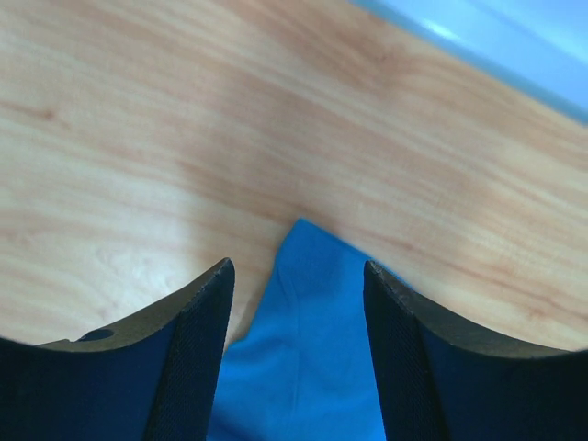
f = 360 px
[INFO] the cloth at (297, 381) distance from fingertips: 2.6 in
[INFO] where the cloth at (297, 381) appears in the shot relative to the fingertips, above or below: below
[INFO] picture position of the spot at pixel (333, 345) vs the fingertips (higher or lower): lower
